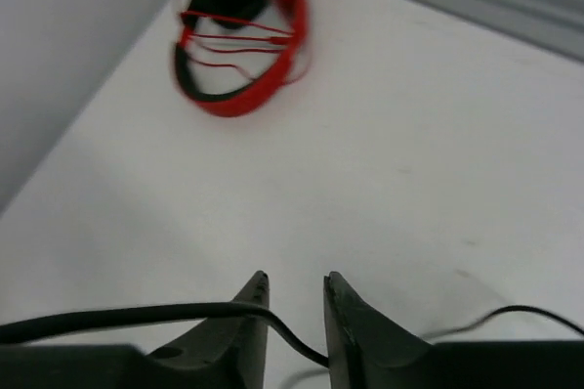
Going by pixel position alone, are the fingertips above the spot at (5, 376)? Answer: Yes
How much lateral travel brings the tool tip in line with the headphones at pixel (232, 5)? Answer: 7.8 cm left
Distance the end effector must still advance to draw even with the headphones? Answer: Roughly 42.5 cm
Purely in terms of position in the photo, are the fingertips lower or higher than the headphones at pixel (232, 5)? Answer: Lower
